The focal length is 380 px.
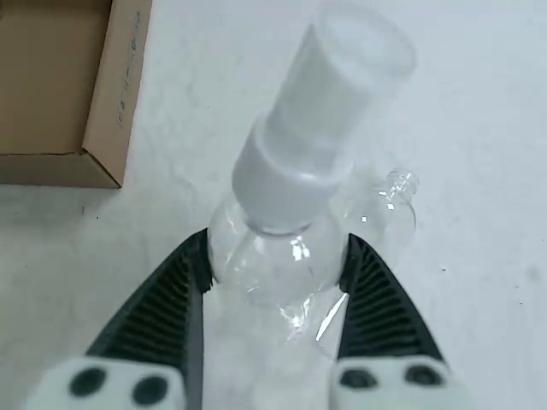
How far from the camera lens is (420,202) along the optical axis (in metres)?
0.23

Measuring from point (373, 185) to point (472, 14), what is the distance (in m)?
0.16

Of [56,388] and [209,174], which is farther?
[209,174]

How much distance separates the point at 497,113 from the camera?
25.8cm

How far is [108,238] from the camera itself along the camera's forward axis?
214mm

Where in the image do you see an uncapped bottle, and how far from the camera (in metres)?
(389, 209), 0.231 metres

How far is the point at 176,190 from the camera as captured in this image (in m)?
0.23

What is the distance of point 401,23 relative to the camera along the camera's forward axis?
274 millimetres

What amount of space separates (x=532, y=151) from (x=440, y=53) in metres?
0.09

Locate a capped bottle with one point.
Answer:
(291, 172)

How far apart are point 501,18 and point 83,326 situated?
1.127 ft

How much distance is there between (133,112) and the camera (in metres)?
0.24

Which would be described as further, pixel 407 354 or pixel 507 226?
pixel 507 226

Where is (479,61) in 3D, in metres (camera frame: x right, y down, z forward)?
(0.138, -0.100, 0.270)

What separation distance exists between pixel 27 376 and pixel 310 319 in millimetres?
145

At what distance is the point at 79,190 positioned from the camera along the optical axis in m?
0.22

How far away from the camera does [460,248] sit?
0.742ft

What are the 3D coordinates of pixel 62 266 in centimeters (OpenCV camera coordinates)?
(-11.7, 3.3, 20.8)

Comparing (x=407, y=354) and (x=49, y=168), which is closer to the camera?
(x=407, y=354)
